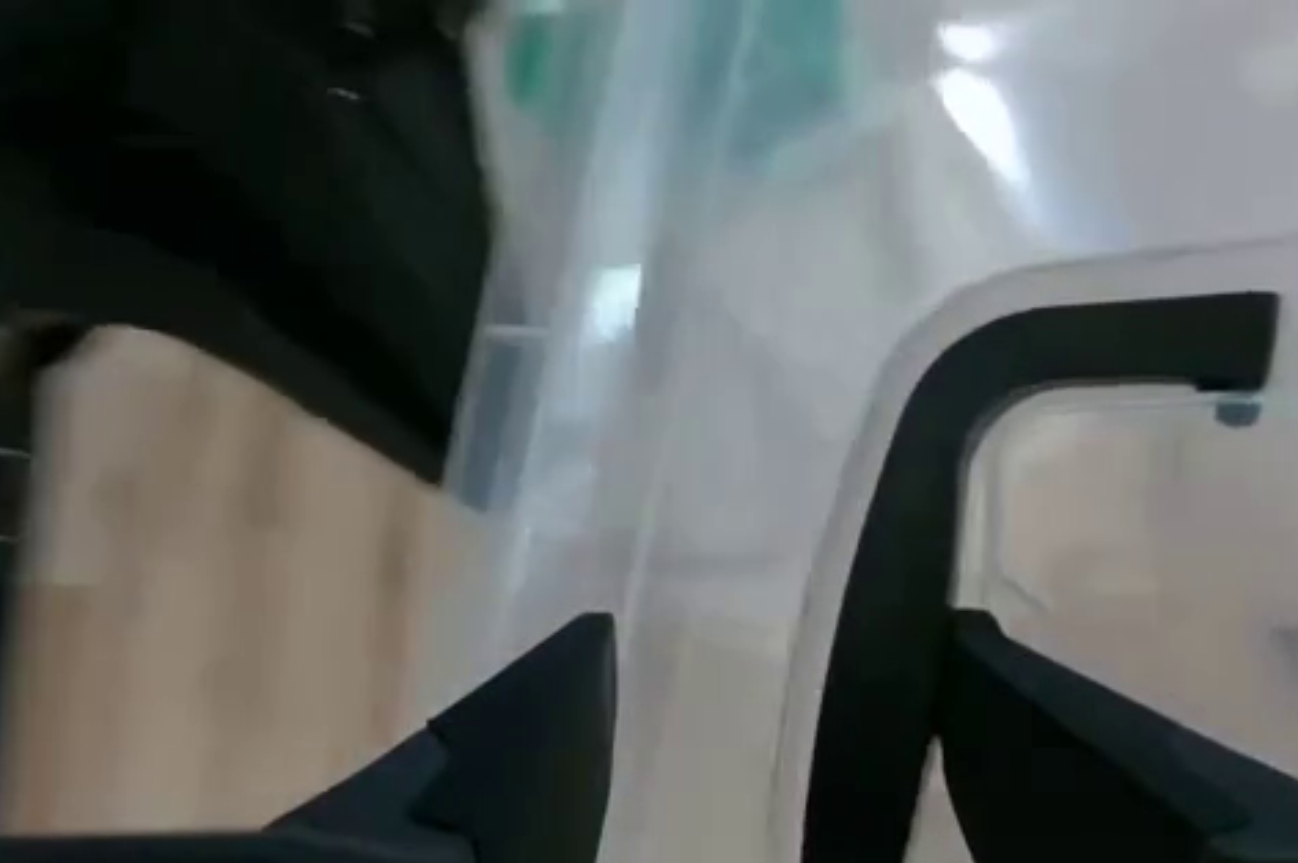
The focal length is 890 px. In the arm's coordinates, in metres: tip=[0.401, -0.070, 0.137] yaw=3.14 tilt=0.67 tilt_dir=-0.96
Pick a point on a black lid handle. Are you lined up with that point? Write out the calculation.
Black lid handle: pixel (892, 575)
Where the gripper would land if lowered vertically: (959, 650)
Gap right in the image ≈ 0.017 m, after correcting for the viewing angle (in raw pixels, the point is left of the landing spot)
Gap up in the image ≈ 0.008 m
Image right, in the arm's axes = (cos(yaw), sin(yaw)) = (cos(3.14), sin(3.14)) = (-1.000, 0.002)
Image up, in the arm's axes = (-sin(yaw), cos(yaw)) = (-0.002, -1.000)
Move = gap right · image right + gap up · image up = 0.017 · (-1.000, 0.002) + 0.008 · (-0.002, -1.000) = (-0.017, -0.008) m
New position = tip + move = (0.401, -0.070) + (-0.017, -0.008) = (0.384, -0.078) m
Distance to move = √((-0.017)² + (-0.008)²) = 0.019 m
Lined up (within 0.02 m)? 0.019 < 0.02, so yes
